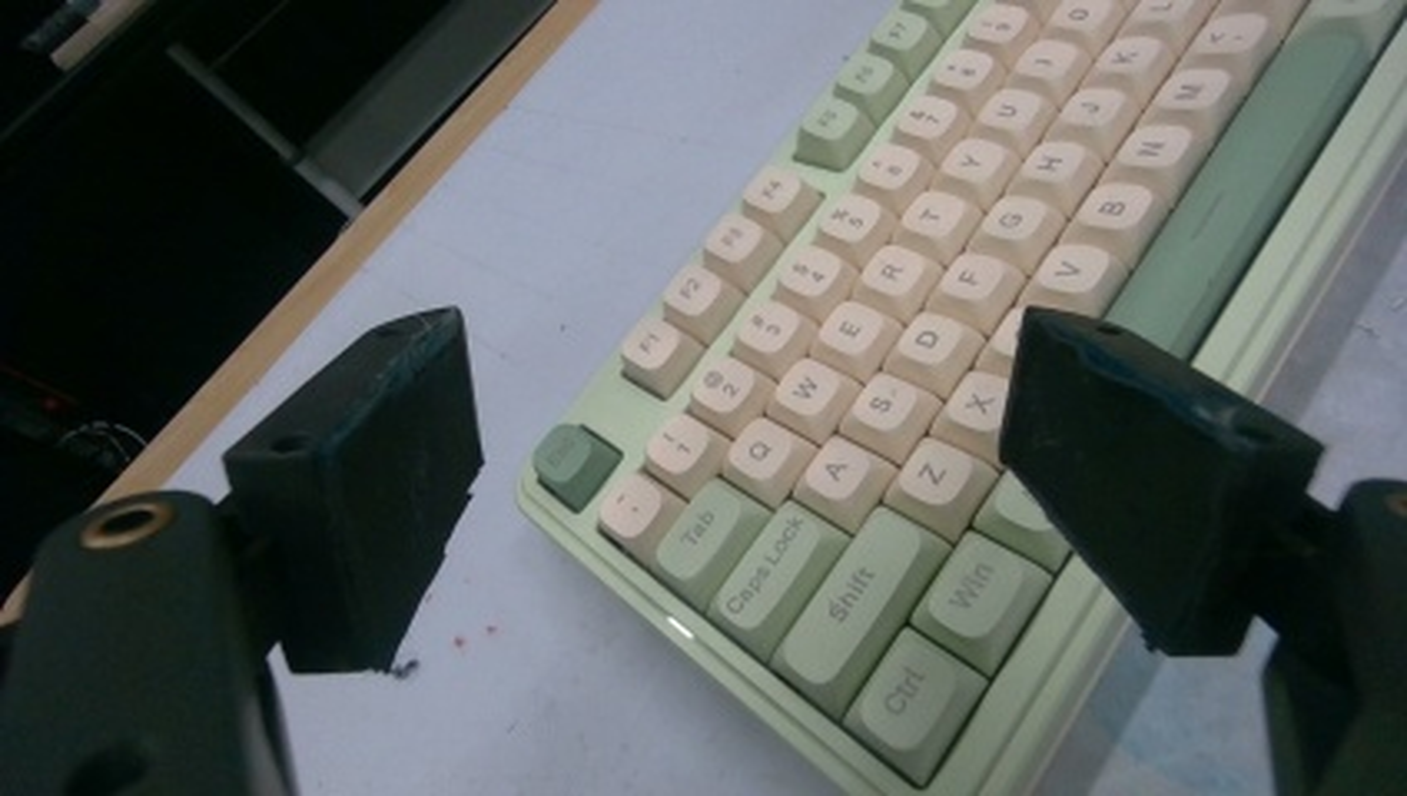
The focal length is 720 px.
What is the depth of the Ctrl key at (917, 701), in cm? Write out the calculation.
Actual size ≈ 2.1 cm
Edges: (883, 754), (949, 655)
Size in pixels = √((949 − 883)² + (754 − 655)²) = 119 px
Distance = focal length × actual size / size in pixels = 720 × 2.1 / 119 = 12.7 cm
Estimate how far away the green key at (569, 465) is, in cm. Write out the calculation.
Actual size ≈ 1.8 cm
Edges: (551, 490), (593, 434)
Size in pixels = √((593 − 551)² + (490 − 434)²) = 70 px
Distance = focal length × actual size / size in pixels = 720 × 1.8 / 70 = 18.5 cm
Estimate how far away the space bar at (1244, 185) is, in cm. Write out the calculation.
Actual size ≈ 1.8 cm
Edges: (1204, 160), (1280, 208)
Size in pixels = √((1280 − 1204)² + (208 − 160)²) = 90 px
Distance = focal length × actual size / size in pixels = 720 × 1.8 / 90 = 14.4 cm
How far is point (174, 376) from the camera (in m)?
1.509
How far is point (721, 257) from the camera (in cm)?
20.0
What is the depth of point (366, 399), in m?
0.076
